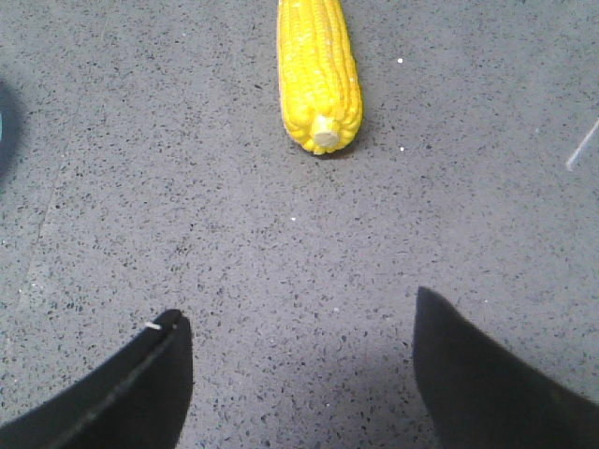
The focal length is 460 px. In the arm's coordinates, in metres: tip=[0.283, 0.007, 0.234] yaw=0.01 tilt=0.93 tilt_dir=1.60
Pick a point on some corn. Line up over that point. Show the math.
Corn: at (319, 88)
Spot straight below the gripper: (316, 422)
Offset right in the picture ≈ 0.010 m
Offset up in the picture ≈ 0.169 m
Picture right, in the arm's axes = (cos(yaw), sin(yaw)) = (cos(0.01), sin(0.01)) = (1.000, 0.010)
Picture up, in the arm's axes = (-sin(yaw), cos(yaw)) = (-0.010, 1.000)
Move = offset right · picture right + offset up · picture up = 0.010 · (1.000, 0.010) + 0.169 · (-0.010, 1.000) = (0.008, 0.169) m
New position = tip + move = (0.283, 0.007) + (0.008, 0.169) = (0.291, 0.176) m
Distance to move = √(0.008² + 0.169²) = 0.169 m
Lined up already (within 0.02 m)? 0.169 ≥ 0.02, so no
